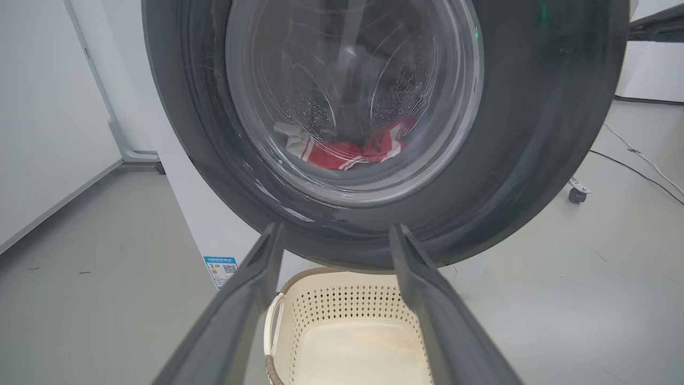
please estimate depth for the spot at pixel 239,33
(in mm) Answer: 303
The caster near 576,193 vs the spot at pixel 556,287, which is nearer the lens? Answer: spot at pixel 556,287
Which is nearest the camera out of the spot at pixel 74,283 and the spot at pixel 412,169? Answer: spot at pixel 412,169
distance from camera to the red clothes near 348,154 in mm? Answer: 420
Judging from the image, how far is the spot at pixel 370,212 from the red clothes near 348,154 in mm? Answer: 107
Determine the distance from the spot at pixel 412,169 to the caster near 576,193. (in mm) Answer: 946
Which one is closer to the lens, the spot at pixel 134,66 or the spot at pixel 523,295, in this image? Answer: spot at pixel 134,66
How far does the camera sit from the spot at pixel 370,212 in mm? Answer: 375
